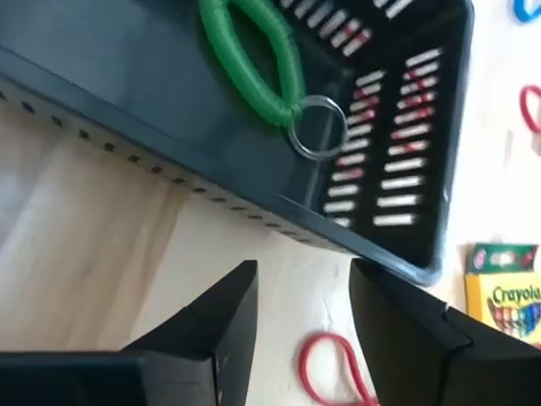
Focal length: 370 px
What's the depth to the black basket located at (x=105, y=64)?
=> The black basket located at (x=105, y=64) sits about 12.1 cm away.
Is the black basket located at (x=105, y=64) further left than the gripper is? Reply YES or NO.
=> YES
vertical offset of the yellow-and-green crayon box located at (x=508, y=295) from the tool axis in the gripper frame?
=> Offset is 6.1 cm down.
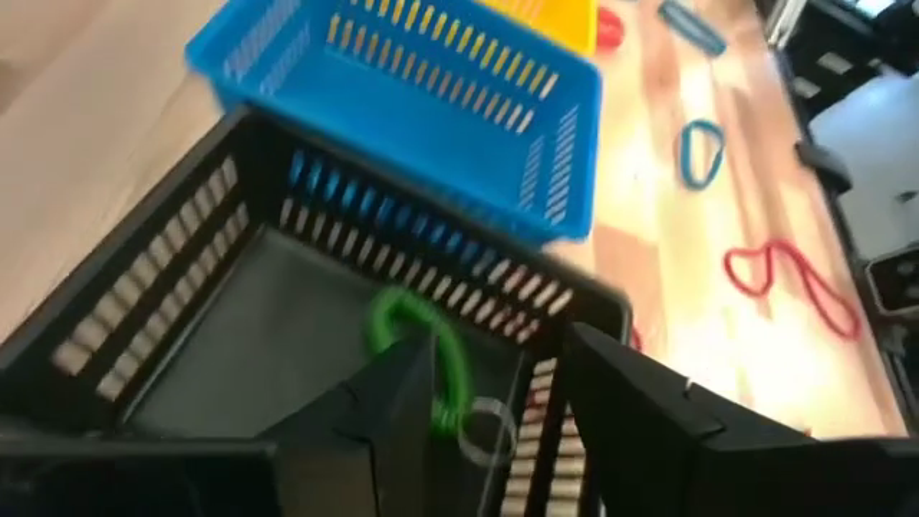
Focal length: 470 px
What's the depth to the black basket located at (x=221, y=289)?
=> The black basket located at (x=221, y=289) sits about 17.3 cm away.
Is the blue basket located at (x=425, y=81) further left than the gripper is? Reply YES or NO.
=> YES
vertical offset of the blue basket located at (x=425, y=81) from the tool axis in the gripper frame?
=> Offset is 6.2 cm up.
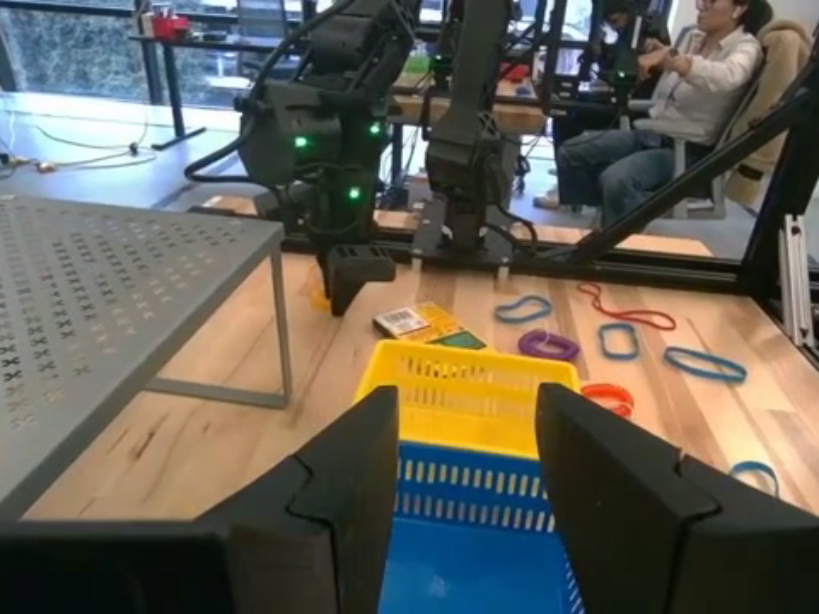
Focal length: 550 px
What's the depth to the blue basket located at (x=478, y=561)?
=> The blue basket located at (x=478, y=561) sits about 32.9 cm away.
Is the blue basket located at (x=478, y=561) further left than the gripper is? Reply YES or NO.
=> NO
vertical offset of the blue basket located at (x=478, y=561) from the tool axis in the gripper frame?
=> Offset is 19.8 cm down.
